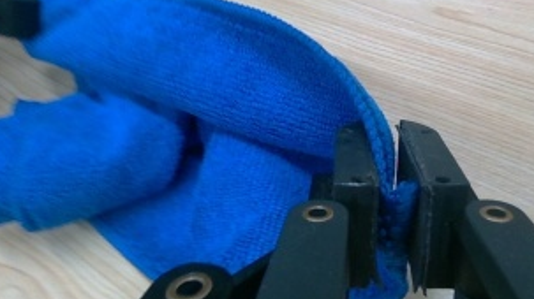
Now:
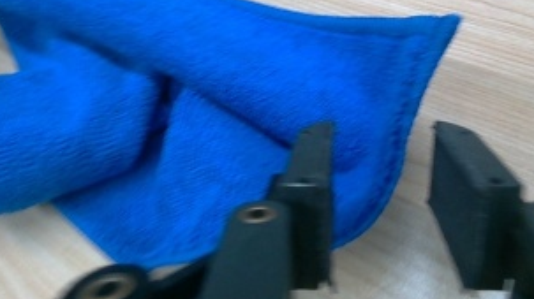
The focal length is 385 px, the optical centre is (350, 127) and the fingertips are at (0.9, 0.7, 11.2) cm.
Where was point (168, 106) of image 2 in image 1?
[197, 135]
